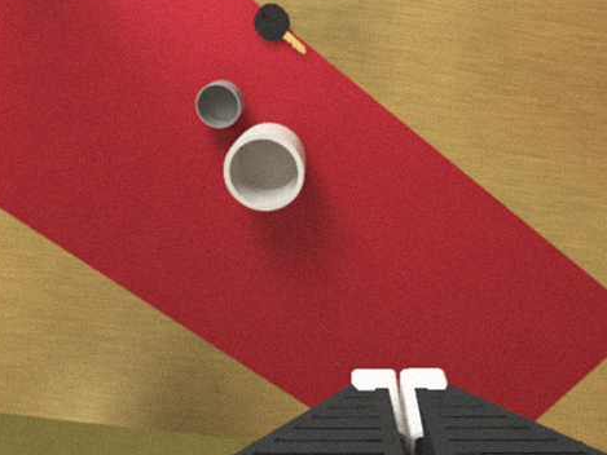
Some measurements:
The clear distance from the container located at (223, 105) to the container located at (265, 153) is 12 millimetres.
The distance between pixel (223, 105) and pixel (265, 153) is 52 millimetres.
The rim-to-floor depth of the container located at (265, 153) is 40 millimetres.
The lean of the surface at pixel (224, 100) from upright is 90°.
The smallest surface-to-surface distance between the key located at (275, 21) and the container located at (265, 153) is 60 millimetres.
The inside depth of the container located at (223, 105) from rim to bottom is 19 millimetres.
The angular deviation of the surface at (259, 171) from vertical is 90°.
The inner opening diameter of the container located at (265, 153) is 53 millimetres.
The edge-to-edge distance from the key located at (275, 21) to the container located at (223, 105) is 44 millimetres.
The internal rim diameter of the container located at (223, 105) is 33 millimetres.
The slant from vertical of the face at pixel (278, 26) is 90°.
